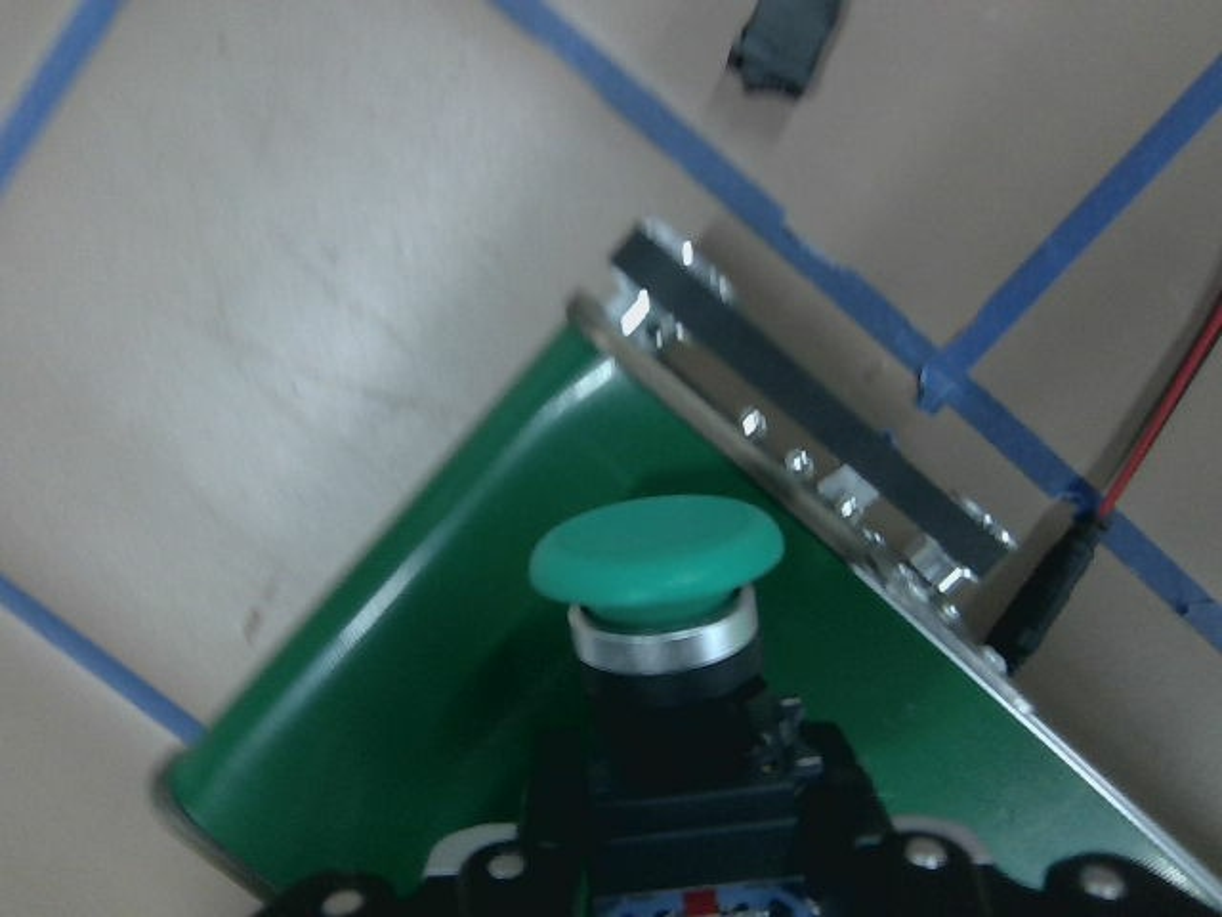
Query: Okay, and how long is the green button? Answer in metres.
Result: 0.042
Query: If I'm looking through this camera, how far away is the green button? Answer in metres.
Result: 0.143
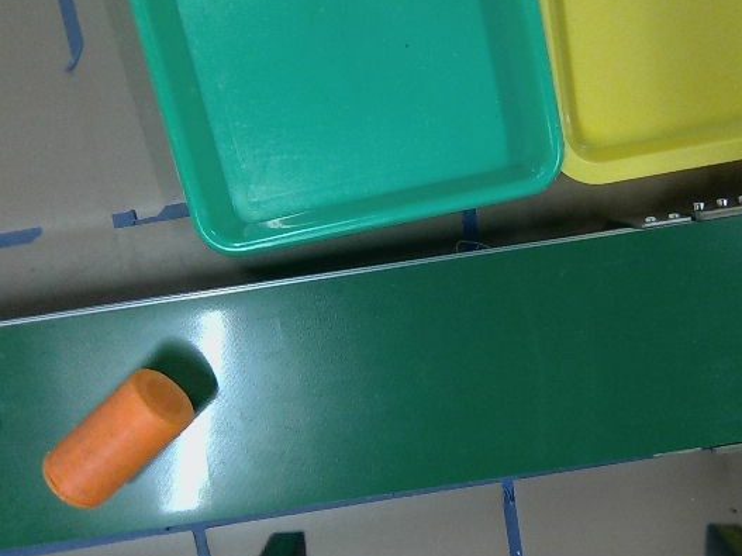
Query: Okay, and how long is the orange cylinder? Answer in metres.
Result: 0.095
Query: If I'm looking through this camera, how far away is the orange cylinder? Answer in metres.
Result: 0.391
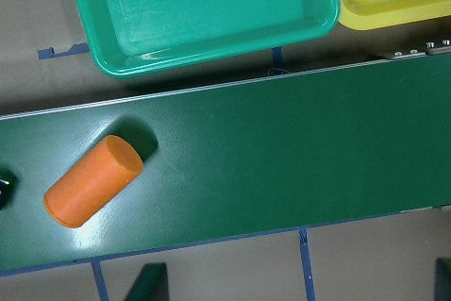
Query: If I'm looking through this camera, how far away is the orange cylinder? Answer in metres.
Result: 0.383
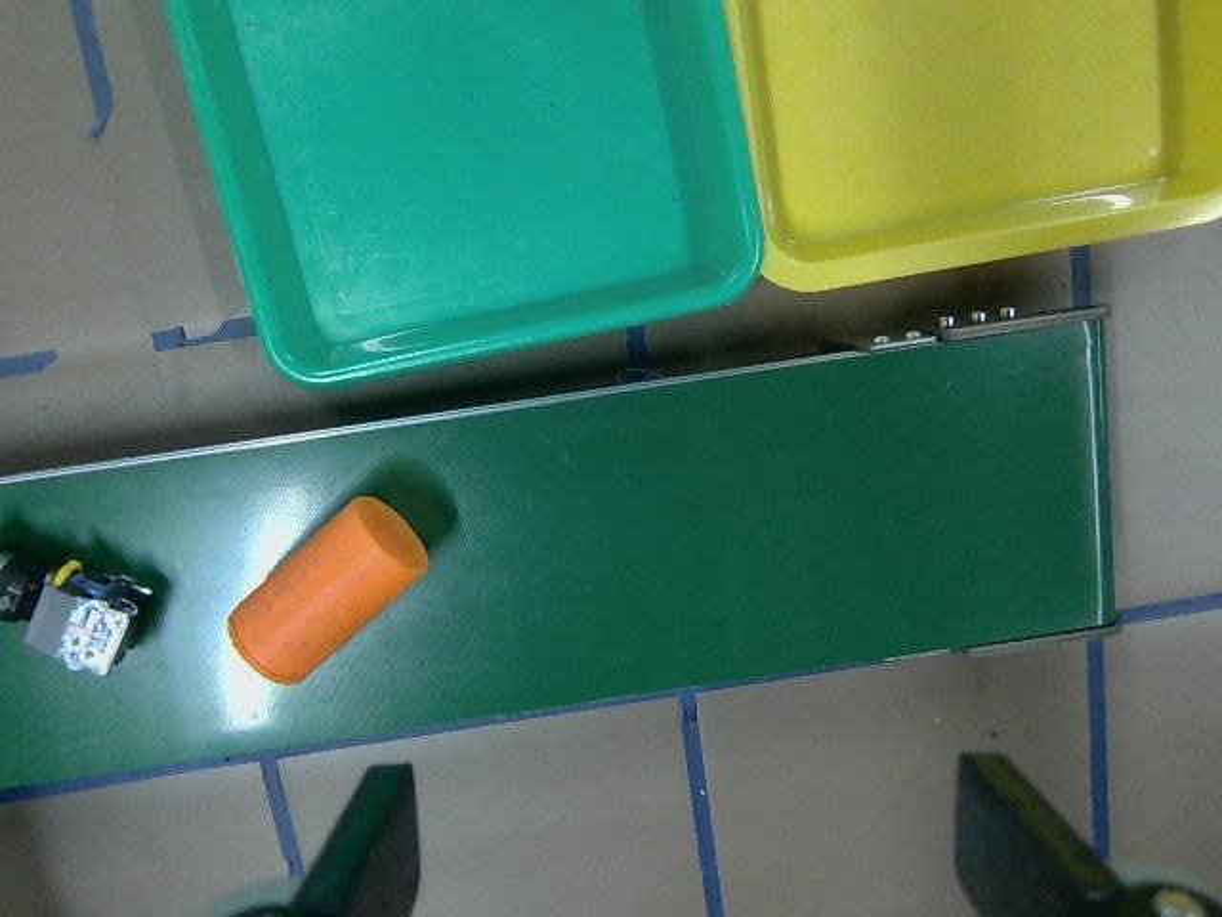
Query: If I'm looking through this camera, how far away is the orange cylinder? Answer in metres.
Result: 0.384
